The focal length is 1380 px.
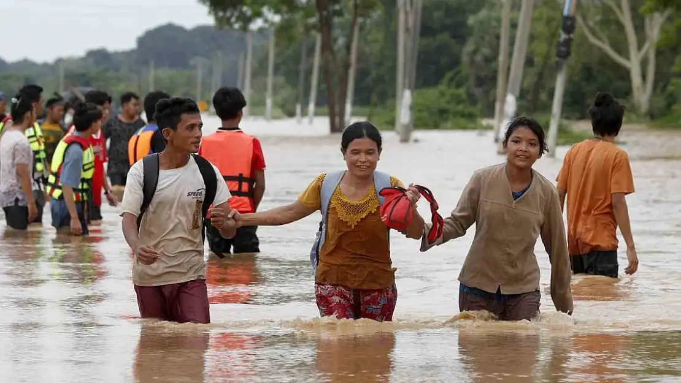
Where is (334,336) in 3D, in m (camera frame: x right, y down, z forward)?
(-0.03, 0.80, 7.63)

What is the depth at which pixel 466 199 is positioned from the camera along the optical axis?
7742 millimetres

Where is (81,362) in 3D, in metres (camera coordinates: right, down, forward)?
(-1.32, 0.87, 7.00)

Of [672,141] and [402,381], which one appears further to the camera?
[672,141]

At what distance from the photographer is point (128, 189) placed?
7523 millimetres

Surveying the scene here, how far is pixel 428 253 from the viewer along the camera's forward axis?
1371 centimetres

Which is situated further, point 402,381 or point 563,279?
point 563,279

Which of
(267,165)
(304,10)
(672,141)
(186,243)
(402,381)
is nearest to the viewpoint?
(402,381)

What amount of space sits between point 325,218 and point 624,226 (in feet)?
10.6

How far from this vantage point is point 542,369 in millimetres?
6684

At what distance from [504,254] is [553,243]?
293 mm

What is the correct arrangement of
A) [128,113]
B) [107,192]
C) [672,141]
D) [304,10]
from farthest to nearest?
[304,10]
[672,141]
[128,113]
[107,192]

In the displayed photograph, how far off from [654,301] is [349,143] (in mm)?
3707

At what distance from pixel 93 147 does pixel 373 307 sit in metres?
7.81

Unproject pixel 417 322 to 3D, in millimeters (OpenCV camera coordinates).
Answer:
(474, 804, 8484)

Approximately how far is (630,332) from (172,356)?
9.32 feet

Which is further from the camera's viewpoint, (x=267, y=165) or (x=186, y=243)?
(x=267, y=165)

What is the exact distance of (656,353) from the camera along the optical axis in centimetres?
726

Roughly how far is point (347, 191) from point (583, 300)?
3.19m

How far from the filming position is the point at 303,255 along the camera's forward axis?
13422 millimetres

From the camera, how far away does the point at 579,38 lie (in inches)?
3007

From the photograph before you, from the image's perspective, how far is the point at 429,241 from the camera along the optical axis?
297 inches

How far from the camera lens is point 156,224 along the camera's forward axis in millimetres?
7602
